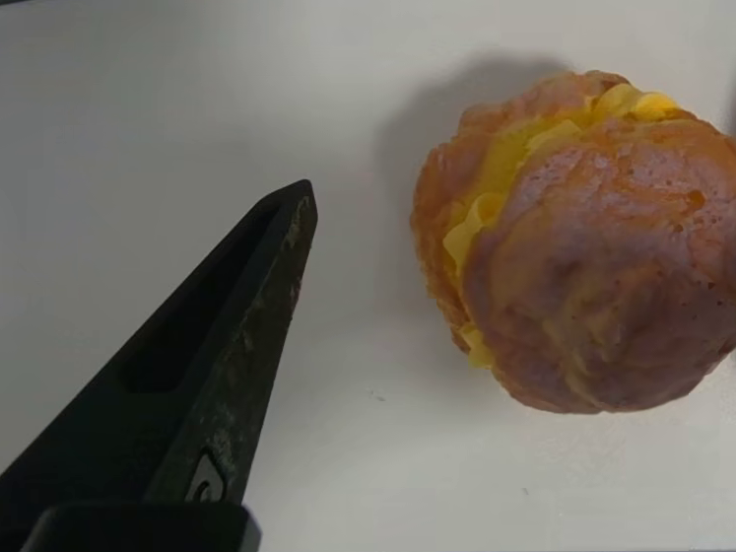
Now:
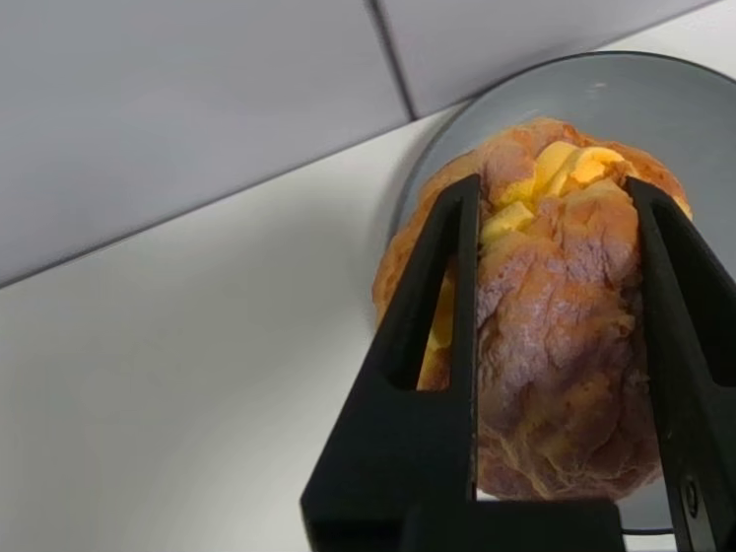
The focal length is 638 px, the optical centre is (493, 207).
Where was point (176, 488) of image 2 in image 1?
[334, 417]
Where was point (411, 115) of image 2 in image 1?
out of view
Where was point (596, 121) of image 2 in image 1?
out of view
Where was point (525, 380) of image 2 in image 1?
moved
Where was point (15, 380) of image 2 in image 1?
[69, 170]
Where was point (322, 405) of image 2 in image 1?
hidden
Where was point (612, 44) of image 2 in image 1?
out of view
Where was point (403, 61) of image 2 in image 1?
out of view
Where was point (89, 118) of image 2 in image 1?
out of view
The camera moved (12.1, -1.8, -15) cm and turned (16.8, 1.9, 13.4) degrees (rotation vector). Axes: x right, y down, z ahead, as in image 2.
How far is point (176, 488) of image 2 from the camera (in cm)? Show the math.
Same point in image 1: (334, 417)
Lens distortion: small
With the camera's turn undone = (334, 417) rotated by (-16.8, -1.9, -13.4) degrees = (369, 698)
Parallax in y = 698 - 488 = 210 px
Pixels from centre = 698 - 207 = 491 px
Depth = (focal length * move down - pixels from centre * move ahead) / parallax = (638 * (-1.8) - 491 * (-15)) / 210 = (-1148.4 - (-7365)) / 210 = 6216.6 / 210 = 29.6 cm
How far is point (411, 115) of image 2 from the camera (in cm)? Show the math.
Same point in image 1: out of view, so can't triangulate
Depth ≈ 34.2 cm
